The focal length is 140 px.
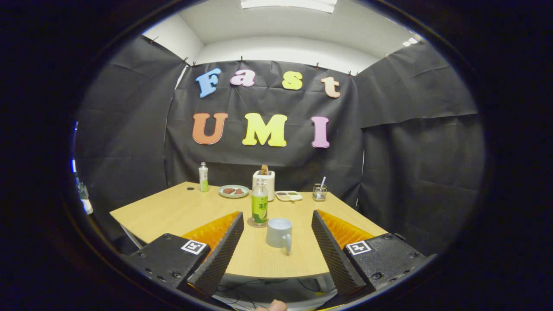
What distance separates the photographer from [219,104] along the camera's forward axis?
40.21 inches

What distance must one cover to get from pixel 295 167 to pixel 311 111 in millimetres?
556

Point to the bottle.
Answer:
(260,203)

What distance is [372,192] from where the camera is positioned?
3.118 ft

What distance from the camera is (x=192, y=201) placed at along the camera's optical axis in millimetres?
603

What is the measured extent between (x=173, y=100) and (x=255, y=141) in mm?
974

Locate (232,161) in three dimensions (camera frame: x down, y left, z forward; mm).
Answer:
(29, 371, 1027)

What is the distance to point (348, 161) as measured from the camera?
110.6cm

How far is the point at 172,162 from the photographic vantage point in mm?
958

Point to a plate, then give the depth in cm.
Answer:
(233, 190), 88.5 cm

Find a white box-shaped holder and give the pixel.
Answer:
(264, 178)

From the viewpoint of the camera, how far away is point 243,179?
40.70 inches

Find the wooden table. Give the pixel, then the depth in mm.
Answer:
(173,211), 431 mm

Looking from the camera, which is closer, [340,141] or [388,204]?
[388,204]

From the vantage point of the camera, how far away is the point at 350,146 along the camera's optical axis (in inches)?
43.54

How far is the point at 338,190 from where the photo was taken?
1106 millimetres

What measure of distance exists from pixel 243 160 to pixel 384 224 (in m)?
1.290

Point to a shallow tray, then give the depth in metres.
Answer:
(289,195), 0.858 metres

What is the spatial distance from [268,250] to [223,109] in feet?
3.760

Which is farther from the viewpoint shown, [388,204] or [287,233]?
[388,204]

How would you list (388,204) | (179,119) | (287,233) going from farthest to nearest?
1. (179,119)
2. (388,204)
3. (287,233)

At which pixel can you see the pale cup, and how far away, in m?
(279, 233), 0.345 m

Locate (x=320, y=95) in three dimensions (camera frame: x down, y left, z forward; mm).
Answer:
(-637, -352, 1078)
